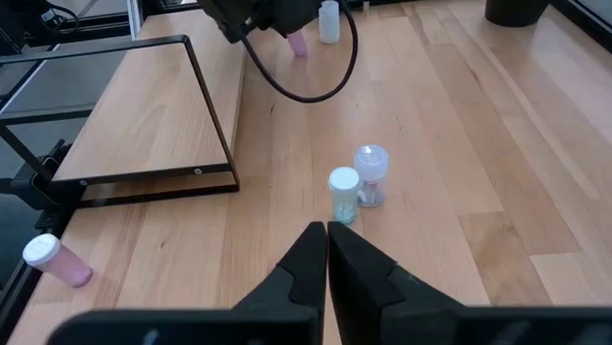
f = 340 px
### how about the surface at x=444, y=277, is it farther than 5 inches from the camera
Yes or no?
Yes

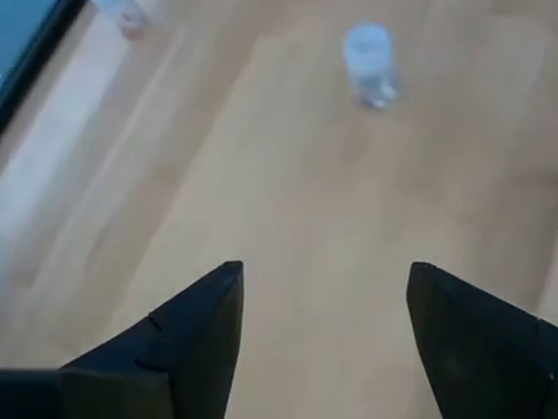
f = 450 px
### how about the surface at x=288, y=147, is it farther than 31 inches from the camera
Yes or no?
No

